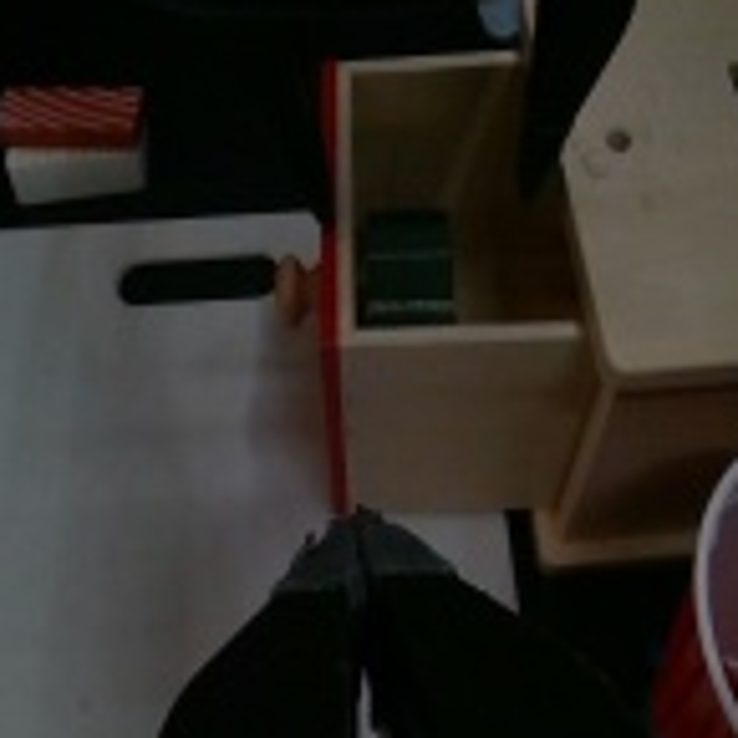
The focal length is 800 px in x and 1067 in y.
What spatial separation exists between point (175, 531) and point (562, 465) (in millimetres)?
171

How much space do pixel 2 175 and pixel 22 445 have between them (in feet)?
0.500

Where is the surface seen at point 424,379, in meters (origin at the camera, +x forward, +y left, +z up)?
(0.299, -0.020, -0.003)

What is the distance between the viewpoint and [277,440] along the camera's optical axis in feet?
1.255

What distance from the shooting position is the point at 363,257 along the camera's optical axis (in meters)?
0.378

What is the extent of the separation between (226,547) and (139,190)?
0.616ft

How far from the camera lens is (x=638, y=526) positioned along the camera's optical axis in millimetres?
349

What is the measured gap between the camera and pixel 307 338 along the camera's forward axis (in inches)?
16.31

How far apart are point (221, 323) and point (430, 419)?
0.146 meters

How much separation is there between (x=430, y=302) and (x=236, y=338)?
0.106 metres

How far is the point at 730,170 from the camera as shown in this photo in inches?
12.22

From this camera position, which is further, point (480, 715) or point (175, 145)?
point (175, 145)

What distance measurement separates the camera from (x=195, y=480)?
0.370 metres

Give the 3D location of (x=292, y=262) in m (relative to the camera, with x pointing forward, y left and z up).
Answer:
(0.370, 0.035, 0.036)

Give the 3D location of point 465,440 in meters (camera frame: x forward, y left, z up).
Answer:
(0.327, -0.039, -0.022)

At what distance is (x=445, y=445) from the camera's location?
0.328 meters

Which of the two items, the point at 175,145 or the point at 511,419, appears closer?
the point at 511,419

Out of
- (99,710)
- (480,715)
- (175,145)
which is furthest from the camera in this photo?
(175,145)

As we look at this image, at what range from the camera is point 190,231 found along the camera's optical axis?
1.469 ft

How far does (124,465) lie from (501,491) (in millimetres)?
175

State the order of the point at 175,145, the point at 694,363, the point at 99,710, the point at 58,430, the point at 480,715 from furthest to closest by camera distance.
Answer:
the point at 175,145 > the point at 58,430 > the point at 99,710 > the point at 694,363 > the point at 480,715

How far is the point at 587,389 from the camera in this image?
304 mm

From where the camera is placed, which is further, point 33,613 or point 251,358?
point 251,358
